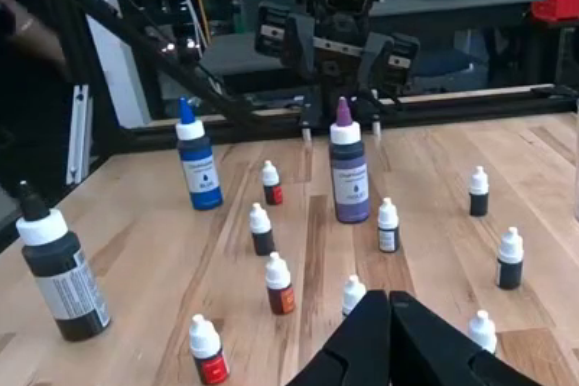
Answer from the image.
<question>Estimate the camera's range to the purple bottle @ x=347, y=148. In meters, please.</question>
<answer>About 0.433 m from the camera.</answer>
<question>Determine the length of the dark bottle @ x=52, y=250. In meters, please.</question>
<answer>My estimate is 0.117 m.</answer>
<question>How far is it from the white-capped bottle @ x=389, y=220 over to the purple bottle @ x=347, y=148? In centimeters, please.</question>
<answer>Estimated: 8.2 cm.</answer>
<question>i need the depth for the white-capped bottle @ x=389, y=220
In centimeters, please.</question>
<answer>Roughly 40.1 cm from the viewpoint.</answer>
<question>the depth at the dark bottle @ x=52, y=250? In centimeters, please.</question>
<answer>Depth: 31.2 cm.</answer>
